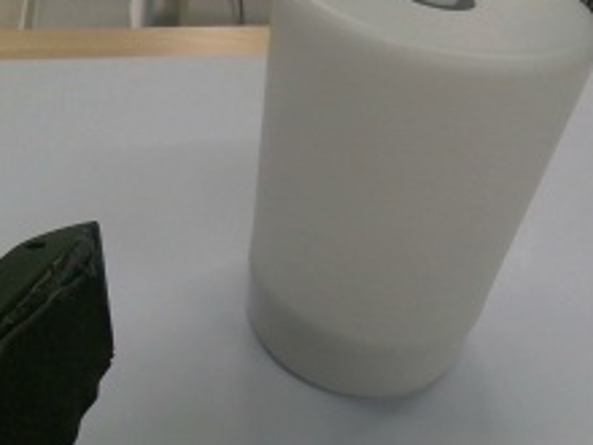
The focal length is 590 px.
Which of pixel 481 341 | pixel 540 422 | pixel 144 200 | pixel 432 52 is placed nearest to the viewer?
pixel 432 52

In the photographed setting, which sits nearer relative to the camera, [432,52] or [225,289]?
[432,52]

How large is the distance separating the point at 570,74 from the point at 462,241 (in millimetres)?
47

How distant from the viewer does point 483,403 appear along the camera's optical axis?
0.651 feet

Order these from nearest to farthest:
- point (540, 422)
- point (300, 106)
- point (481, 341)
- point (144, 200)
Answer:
point (300, 106) < point (540, 422) < point (481, 341) < point (144, 200)

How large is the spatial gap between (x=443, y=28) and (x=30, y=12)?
207.2 centimetres

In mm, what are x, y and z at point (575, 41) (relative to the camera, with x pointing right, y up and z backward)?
(62, 40, -130)

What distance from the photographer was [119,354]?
0.20 meters

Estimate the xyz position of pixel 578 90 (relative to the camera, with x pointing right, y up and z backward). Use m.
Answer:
(0.066, 0.031, -0.137)

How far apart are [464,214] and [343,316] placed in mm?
49

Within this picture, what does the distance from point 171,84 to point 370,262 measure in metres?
0.22

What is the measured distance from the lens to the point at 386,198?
0.14 m

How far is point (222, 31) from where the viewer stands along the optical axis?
44.1 centimetres

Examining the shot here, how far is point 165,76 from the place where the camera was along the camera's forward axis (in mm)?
346

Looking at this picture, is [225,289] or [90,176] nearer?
[225,289]

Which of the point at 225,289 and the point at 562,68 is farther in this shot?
the point at 225,289

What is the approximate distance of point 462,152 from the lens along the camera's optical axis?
0.432ft

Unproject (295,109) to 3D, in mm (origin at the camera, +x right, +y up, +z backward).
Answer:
(0, 28, -146)

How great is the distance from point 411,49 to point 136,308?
14.2 centimetres

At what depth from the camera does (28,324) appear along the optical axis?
7.3 centimetres

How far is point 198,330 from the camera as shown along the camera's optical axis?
211mm

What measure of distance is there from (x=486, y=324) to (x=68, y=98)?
0.796 ft

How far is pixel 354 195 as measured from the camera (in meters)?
0.15
